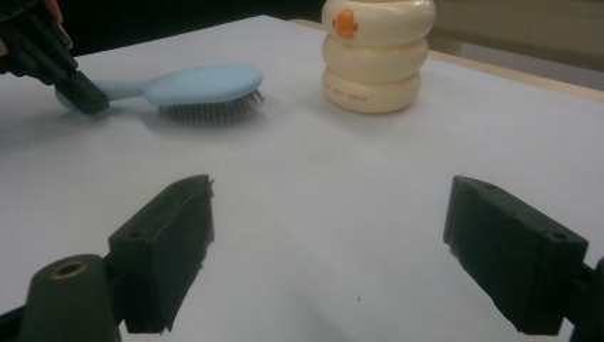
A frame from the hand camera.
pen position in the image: Not in the image.
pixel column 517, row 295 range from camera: 7.1cm.
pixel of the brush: column 202, row 84
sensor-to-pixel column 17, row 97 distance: 34.9cm.
